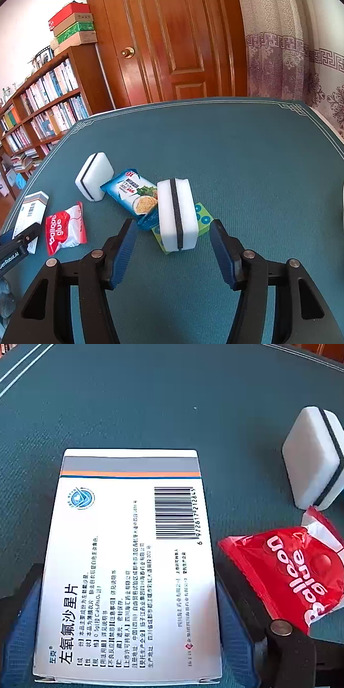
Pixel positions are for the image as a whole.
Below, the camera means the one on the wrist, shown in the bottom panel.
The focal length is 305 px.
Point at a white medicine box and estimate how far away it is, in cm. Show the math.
Location: (129, 537)
Endpoints: (43, 567), (214, 567)
Span in the image = 214 - 43 = 171 px
Real span ≈ 6.3 cm
Distance = focal length * real span / span in the image = 305 * 6.3 / 171 = 11.2 cm
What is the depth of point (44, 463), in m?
0.189
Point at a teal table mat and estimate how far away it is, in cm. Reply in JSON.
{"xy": [129, 388], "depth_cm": 25.3}
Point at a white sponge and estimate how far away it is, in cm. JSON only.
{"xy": [317, 457], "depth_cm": 15.4}
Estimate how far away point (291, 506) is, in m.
0.179
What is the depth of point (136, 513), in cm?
12.0
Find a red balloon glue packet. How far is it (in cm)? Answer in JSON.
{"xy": [297, 572], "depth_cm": 12.1}
